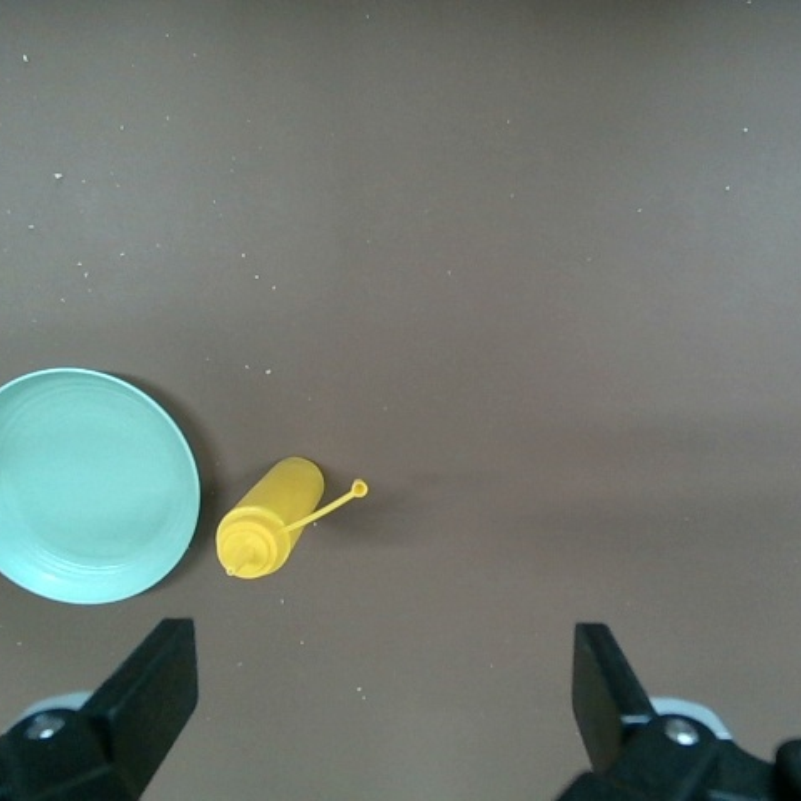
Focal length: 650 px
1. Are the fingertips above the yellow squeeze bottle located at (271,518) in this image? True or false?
False.
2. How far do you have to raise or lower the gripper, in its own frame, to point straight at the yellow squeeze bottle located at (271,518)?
For the arm to point straight at the yellow squeeze bottle located at (271,518), its up/down shift in the gripper's frame is 1.7 inches down.
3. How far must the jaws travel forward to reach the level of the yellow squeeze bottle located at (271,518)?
Along the gripper's pointing direction, the yellow squeeze bottle located at (271,518) lies ahead of the fingertips by 9.7 inches.
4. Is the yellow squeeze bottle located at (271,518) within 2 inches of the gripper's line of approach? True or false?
False.
